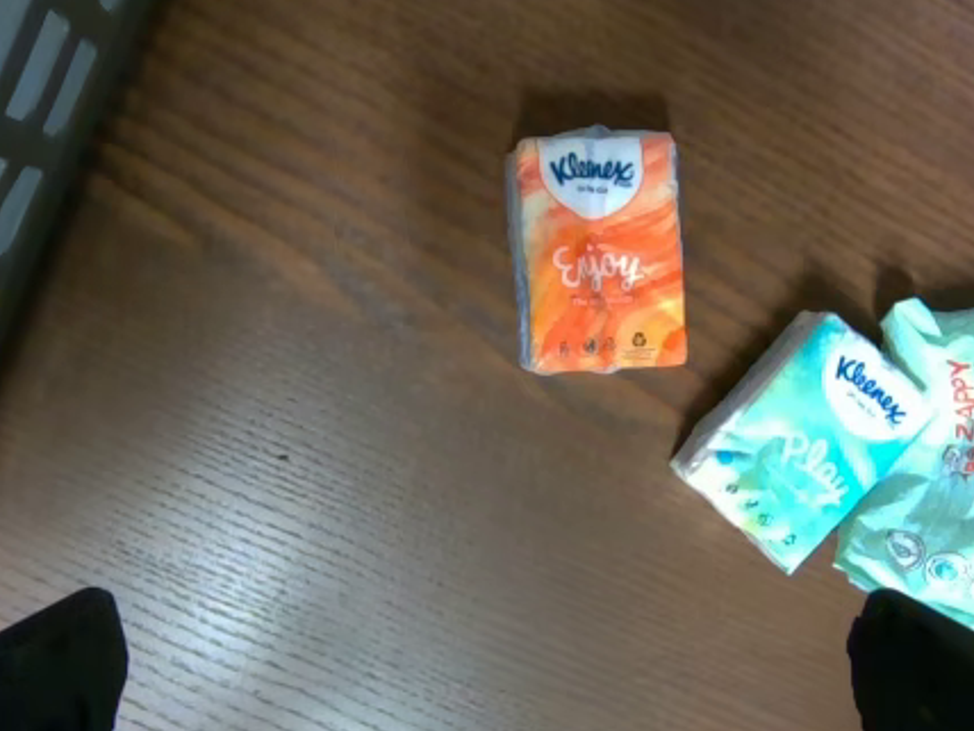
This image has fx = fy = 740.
My fingers need to get to the orange Kleenex pack. Left or right, up or down, forward or back, by how much each, in centimeters? Roughly is fine. Leave out the unit. Positive means right and down and forward.
=> (4, 0, 15)
